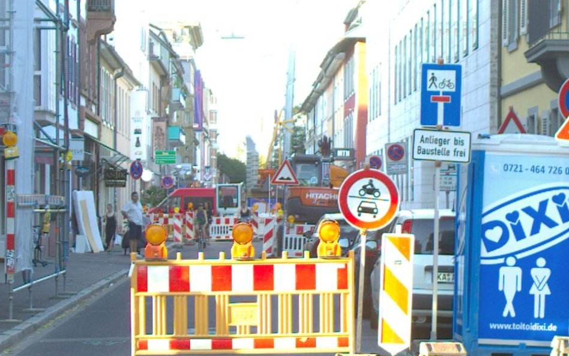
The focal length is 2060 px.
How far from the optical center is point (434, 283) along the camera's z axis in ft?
63.3

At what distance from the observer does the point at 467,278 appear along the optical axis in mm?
23212

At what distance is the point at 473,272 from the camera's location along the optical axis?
2161cm

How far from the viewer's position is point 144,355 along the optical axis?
22.3 meters

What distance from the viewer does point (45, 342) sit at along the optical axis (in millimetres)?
24836

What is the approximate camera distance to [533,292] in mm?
20723

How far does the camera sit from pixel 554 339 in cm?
2078

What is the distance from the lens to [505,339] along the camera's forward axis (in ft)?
68.0
